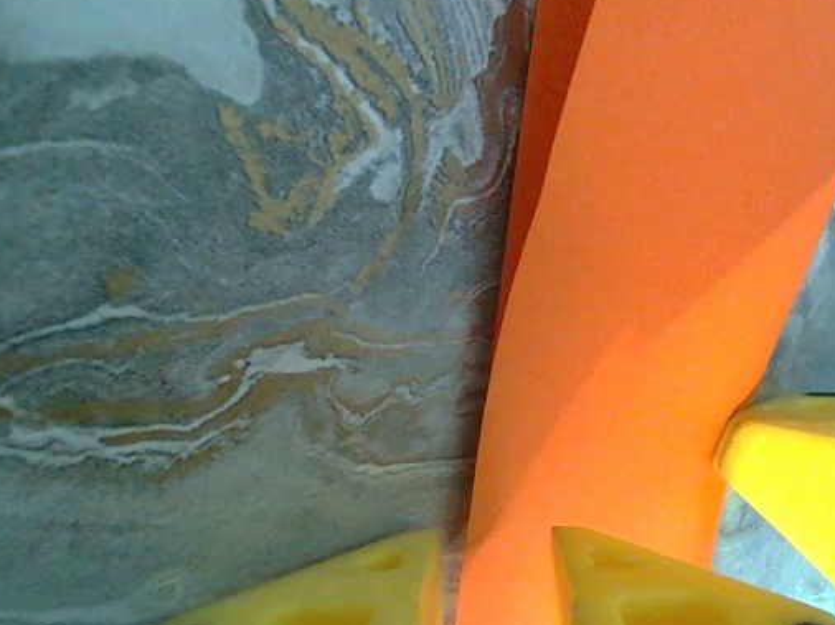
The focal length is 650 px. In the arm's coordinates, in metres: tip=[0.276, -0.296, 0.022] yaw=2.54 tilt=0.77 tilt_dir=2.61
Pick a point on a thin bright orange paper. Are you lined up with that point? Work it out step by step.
Thin bright orange paper: at (741, 42)
Going straight down, the gripper lands at: (458, 537)
Offset right in the image: about 0.062 m
Offset up in the image: about 0.069 m
Image right, in the arm's axes = (cos(yaw), sin(yaw)) = (cos(2.54), sin(2.54)) = (-0.824, 0.566)
Image up, in the arm's axes = (-sin(yaw), cos(yaw)) = (-0.566, -0.824)
Move = offset right * image right + offset up * image up = 0.062 * (-0.824, 0.566) + 0.069 * (-0.566, -0.824) = (-0.090, -0.022) m
Target = tip + move = (0.276, -0.296) + (-0.090, -0.022) = (0.186, -0.318) m
Length of the move = sqrt((-0.090)^2 + (-0.022)^2) = 0.093 m
Lined up (within 0.02 m)? 0.093 >= 0.02, so no
